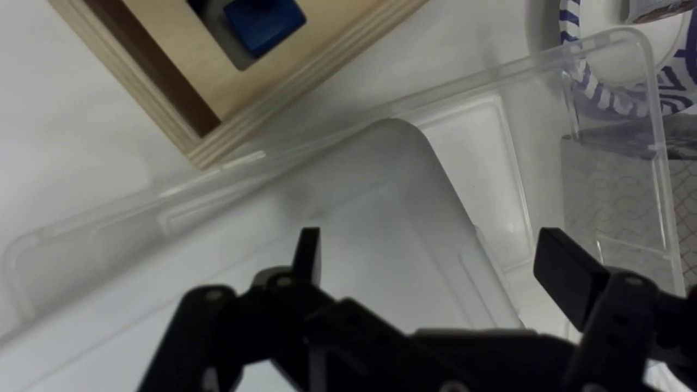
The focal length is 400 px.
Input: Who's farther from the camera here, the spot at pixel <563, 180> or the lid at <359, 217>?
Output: The spot at pixel <563, 180>
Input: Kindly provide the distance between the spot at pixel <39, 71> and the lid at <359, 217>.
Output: 24.7 centimeters
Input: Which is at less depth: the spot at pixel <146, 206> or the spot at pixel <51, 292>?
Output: The spot at pixel <51, 292>
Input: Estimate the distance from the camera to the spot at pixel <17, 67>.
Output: 26.5 centimeters
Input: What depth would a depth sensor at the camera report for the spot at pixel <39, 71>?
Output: 26.7 centimeters
